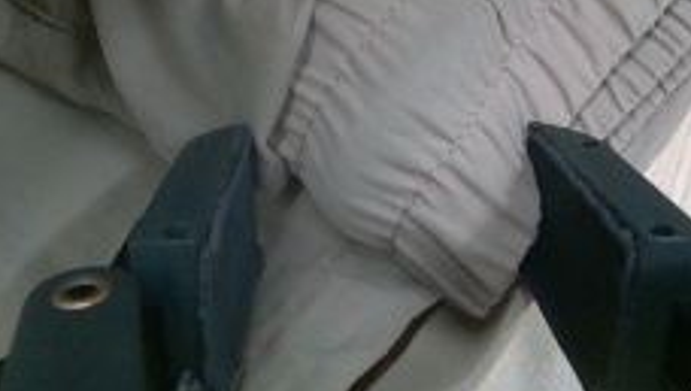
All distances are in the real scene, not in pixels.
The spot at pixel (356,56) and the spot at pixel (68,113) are six centimetres apart.
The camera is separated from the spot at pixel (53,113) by twelve centimetres.
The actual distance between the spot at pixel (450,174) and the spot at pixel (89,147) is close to six centimetres.
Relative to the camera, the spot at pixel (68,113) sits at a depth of twelve centimetres.
